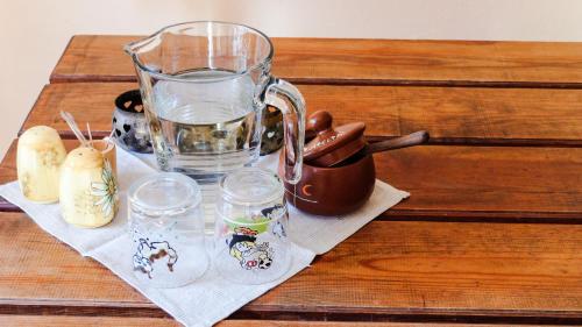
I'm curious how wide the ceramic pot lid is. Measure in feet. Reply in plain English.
I'd put it at 0.2 ft.

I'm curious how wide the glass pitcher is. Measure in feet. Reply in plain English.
Approximately 0.6 ft.

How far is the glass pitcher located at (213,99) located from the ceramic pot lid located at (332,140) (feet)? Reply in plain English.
Close to 0.4 ft.

